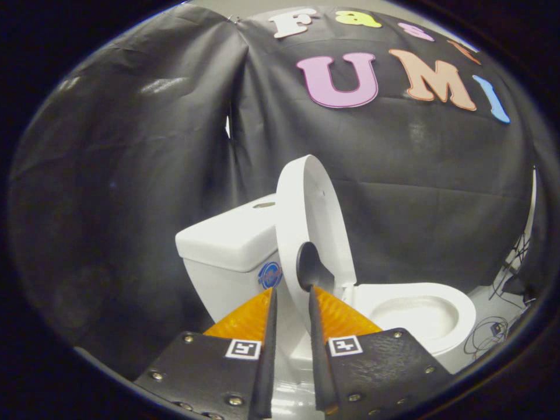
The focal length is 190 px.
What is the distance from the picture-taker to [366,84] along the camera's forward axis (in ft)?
1.712

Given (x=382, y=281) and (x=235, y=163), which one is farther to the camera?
(x=382, y=281)

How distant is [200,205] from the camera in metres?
0.510

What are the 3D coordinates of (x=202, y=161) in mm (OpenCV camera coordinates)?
(-229, -162, 513)

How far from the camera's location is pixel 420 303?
36.4cm

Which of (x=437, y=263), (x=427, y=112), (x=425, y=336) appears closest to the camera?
(x=425, y=336)

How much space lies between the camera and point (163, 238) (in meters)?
0.439

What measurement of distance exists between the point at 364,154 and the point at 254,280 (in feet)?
2.091

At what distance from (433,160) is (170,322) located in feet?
3.624

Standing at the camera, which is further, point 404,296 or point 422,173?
point 422,173

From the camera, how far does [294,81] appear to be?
636 mm

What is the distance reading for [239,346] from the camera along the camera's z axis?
6.1 cm

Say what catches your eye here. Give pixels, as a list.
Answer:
- seat ring [415, 291]
- toilet lid [310, 204]

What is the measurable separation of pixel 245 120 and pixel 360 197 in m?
0.537

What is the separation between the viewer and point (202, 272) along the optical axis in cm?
19.9

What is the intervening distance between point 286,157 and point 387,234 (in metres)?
0.524

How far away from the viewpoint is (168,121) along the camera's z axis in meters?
0.432

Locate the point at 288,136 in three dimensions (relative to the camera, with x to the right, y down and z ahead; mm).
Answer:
(30, -332, 704)
